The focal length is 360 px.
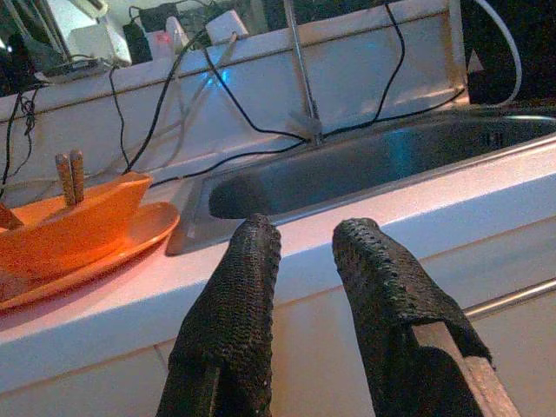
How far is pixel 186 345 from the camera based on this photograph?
0.061 m

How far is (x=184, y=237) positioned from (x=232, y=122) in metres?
0.452

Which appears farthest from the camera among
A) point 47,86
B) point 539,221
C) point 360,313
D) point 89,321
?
point 47,86

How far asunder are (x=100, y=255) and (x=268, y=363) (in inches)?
12.10

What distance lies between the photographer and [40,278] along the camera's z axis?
301mm

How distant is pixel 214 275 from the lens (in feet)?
0.247

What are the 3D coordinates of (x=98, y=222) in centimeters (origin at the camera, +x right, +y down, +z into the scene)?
(-15.7, 1.2, 30.5)

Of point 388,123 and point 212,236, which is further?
point 388,123

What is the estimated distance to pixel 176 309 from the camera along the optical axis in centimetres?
24.3

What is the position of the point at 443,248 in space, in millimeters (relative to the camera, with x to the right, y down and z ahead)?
(125, 30, 271)

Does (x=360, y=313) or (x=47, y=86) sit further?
(x=47, y=86)

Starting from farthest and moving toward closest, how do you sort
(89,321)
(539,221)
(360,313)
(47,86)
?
1. (47,86)
2. (539,221)
3. (89,321)
4. (360,313)

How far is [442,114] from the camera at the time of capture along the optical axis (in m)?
0.694

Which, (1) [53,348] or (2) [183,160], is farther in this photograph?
(2) [183,160]

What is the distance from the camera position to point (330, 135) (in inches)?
30.32

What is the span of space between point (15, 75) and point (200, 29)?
0.378m

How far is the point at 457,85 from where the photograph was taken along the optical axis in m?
0.783

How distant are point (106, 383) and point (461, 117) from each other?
64.0cm

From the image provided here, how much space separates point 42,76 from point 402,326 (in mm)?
757

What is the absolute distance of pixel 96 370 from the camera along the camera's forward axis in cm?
25.2

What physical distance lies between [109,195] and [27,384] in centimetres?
14.6

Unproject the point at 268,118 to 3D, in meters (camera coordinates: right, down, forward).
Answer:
(-0.024, -0.188, 0.734)

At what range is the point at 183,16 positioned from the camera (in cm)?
72.8
